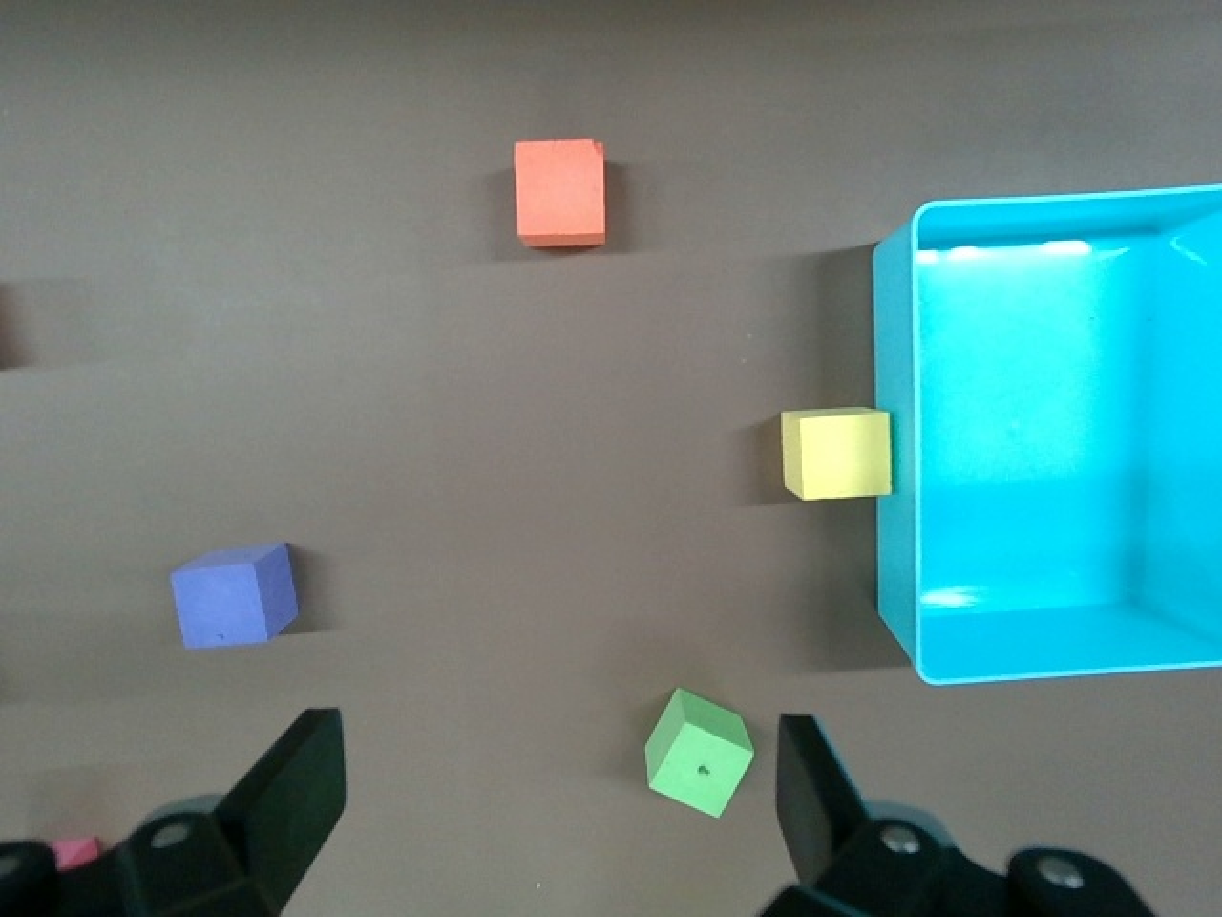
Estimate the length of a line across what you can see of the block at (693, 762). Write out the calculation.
Physical size ≈ 7.8 cm
Endpoints: (675, 798), (721, 708)
Size in the image = √((721 - 675)² + (798 - 708)²) = 101 px
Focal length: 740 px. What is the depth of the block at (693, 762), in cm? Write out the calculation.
Depth = focal length · physical size / size in the image = 740 · 7.8 / 101 = 57.1 cm
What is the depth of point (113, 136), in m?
0.543
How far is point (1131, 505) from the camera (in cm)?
58.8
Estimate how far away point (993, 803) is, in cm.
62.7
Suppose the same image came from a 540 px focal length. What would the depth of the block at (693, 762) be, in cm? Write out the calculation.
Depth = focal length · physical size / size in the image = 540 · 7.8 / 101 = 41.7 cm
